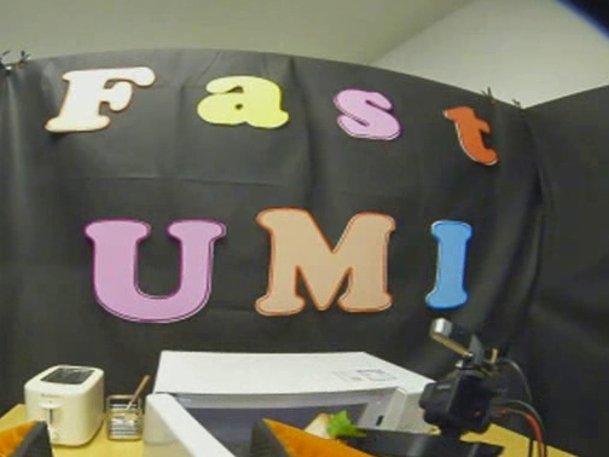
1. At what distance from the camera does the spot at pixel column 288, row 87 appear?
About 100.3 cm.
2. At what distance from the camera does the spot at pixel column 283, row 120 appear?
About 98.7 cm.
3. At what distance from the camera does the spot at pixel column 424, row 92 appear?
About 113.6 cm.
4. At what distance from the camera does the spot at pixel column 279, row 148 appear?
About 96.8 cm.
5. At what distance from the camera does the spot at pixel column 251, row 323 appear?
About 85.2 cm.
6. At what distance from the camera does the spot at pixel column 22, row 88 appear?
About 77.7 cm.
